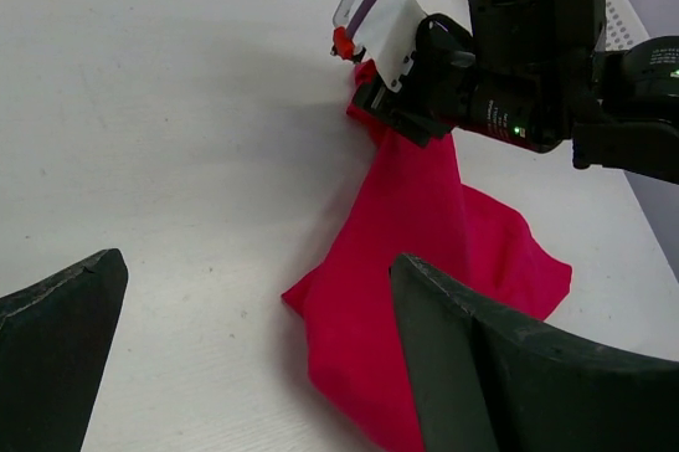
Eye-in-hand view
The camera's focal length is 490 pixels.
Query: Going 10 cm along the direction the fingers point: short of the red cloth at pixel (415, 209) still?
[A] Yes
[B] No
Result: [A] Yes
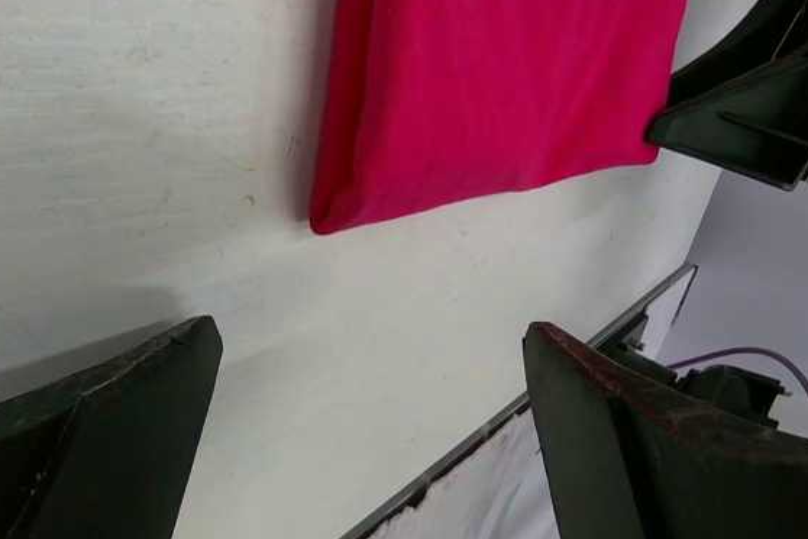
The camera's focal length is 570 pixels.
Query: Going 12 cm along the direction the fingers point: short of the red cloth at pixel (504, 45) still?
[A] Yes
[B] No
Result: [B] No
